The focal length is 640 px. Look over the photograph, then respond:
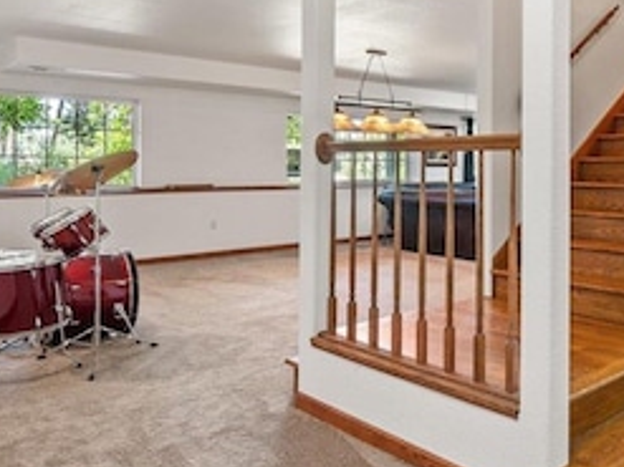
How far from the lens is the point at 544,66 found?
1888 millimetres

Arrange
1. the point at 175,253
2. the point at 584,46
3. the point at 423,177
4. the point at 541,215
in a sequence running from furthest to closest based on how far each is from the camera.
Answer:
the point at 175,253 → the point at 584,46 → the point at 423,177 → the point at 541,215

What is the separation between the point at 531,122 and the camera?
1.95 metres

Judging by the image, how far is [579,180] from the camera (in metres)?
4.12

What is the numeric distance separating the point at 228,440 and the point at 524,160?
173 centimetres

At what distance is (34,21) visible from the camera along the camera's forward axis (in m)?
5.59

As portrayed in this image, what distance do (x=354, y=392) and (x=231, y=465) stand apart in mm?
546

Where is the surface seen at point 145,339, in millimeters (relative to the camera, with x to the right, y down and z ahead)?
(-1009, 670, 4607)

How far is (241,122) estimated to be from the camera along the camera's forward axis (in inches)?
334

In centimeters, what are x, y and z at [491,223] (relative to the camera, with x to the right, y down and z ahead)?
(114, -7, 386)

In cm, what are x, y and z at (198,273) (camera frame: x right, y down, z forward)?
(-108, 39, 723)

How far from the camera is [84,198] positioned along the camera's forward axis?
7371 millimetres

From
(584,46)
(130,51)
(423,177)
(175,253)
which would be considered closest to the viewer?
(423,177)

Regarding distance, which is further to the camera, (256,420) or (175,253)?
(175,253)

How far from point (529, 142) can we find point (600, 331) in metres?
1.43

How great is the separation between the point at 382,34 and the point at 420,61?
1.64 meters

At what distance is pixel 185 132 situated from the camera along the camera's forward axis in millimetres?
8079

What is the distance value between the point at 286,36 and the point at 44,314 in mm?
3067

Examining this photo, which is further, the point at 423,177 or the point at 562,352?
the point at 423,177

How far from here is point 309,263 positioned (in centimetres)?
307

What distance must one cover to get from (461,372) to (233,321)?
274 centimetres

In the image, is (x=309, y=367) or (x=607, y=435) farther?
(x=309, y=367)

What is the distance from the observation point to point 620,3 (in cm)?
405
